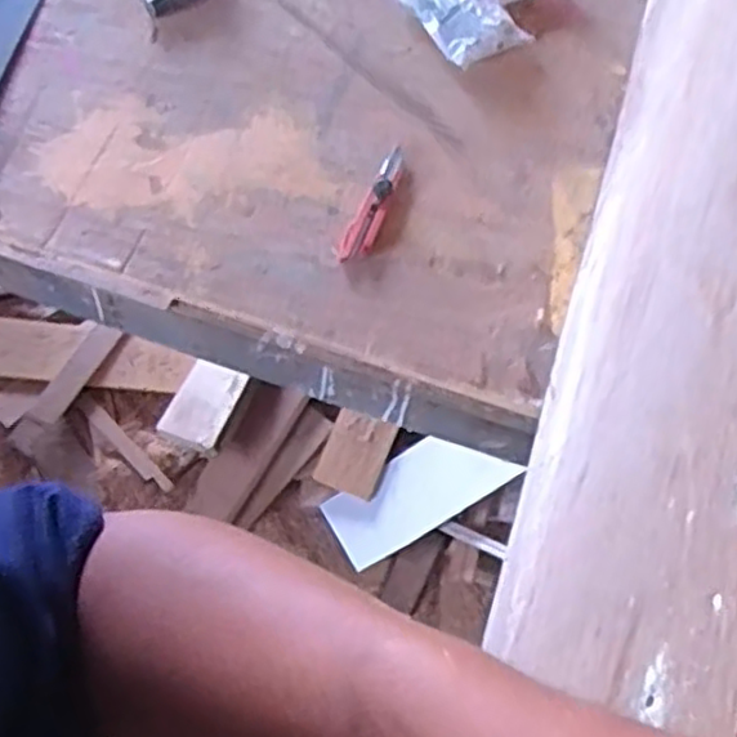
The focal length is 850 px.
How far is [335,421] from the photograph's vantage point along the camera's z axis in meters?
1.61

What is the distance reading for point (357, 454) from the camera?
161.3 cm

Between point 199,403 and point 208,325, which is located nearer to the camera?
point 208,325

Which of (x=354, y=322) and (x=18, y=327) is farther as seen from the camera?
(x=18, y=327)

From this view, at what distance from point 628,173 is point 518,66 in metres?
0.33

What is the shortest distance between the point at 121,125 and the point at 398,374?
45.6 centimetres

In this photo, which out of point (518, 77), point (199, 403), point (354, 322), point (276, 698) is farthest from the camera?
point (199, 403)

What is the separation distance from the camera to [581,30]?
3.837 feet

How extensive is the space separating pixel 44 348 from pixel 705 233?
1419 mm

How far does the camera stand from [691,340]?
0.50 metres

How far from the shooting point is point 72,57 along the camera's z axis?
106.9cm

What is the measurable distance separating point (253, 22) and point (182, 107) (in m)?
0.17

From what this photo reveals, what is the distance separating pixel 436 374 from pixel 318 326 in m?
0.14

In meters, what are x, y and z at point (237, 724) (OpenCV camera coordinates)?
(-0.039, 0.105, 0.243)

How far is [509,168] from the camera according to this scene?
100.2 centimetres

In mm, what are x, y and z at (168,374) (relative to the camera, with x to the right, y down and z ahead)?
(-414, 12, 1707)

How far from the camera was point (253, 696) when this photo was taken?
0.24m

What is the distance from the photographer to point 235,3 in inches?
44.67

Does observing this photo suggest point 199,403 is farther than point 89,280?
Yes

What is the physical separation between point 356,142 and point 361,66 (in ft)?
0.46

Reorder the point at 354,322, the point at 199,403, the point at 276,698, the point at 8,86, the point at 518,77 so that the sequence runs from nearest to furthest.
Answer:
the point at 276,698
the point at 354,322
the point at 8,86
the point at 518,77
the point at 199,403

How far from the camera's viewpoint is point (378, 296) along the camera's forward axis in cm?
93.7

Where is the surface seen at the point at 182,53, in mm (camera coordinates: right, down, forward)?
(-240, -402, 1083)
